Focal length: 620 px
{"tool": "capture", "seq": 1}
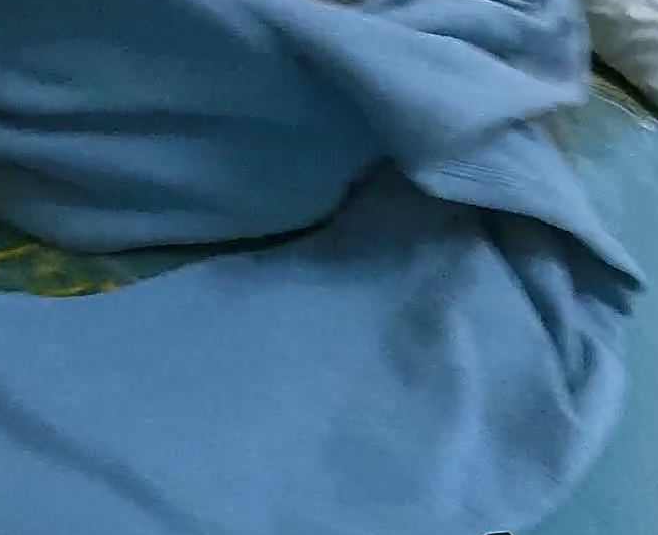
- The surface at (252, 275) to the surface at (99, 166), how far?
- They're about 0.055 m apart.
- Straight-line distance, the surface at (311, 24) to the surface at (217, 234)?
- The distance is about 0.068 m.
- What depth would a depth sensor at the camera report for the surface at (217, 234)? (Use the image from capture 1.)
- Its depth is about 0.179 m.
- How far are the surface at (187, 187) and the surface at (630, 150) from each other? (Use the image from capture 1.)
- 0.364 m or so.
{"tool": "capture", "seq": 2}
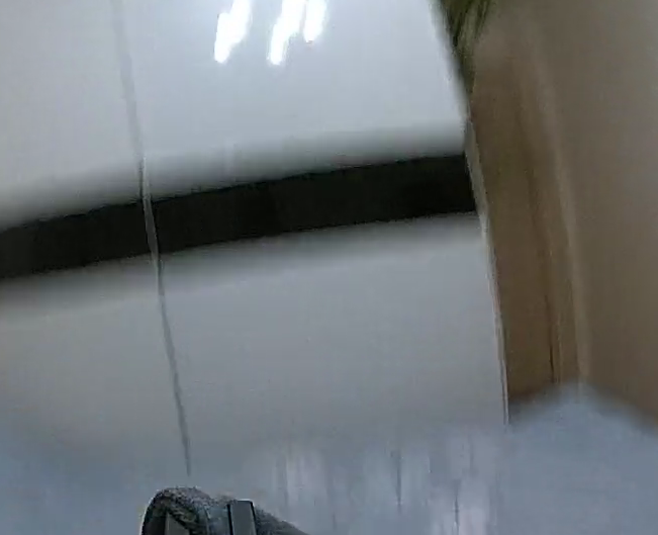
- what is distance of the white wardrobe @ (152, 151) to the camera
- Roughly 1.706 m.
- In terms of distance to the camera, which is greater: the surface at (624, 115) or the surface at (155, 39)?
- the surface at (624, 115)
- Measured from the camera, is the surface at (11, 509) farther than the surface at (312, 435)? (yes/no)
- No
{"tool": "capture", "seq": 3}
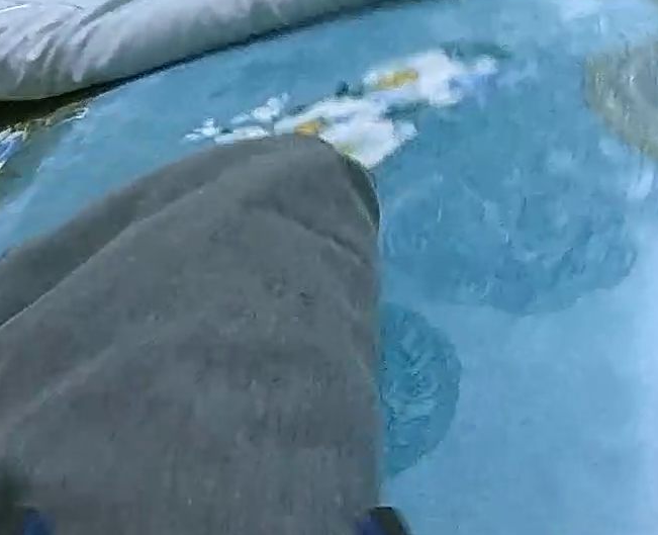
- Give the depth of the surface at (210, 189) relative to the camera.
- Roughly 0.212 m.
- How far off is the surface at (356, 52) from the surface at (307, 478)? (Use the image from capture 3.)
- roughly 0.412 m
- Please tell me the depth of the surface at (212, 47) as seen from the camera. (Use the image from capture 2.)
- Close to 1.730 m.
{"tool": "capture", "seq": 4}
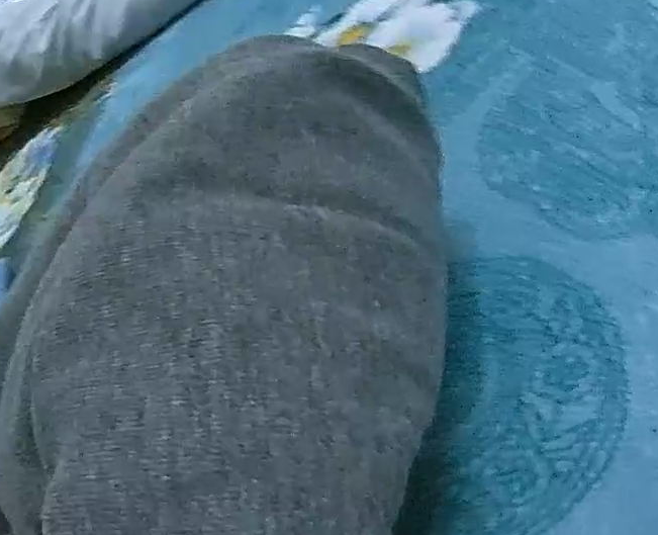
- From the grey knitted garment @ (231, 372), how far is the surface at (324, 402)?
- That's roughly 0.015 m.
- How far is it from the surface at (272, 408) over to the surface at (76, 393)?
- Best guess: 0.033 m.
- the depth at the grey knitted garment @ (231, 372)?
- Roughly 0.096 m.
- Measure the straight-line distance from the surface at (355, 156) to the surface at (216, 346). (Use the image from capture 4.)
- About 0.055 m.
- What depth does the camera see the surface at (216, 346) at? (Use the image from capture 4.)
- Roughly 0.098 m.
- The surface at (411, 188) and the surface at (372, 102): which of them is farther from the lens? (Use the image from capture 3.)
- The farther one is the surface at (372, 102).
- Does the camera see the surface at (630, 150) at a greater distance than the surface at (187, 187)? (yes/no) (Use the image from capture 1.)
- Yes
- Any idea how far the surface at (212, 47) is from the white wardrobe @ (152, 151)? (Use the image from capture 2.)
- Around 0.359 m, point to point.
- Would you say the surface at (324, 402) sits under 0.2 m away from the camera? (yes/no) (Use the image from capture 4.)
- Yes
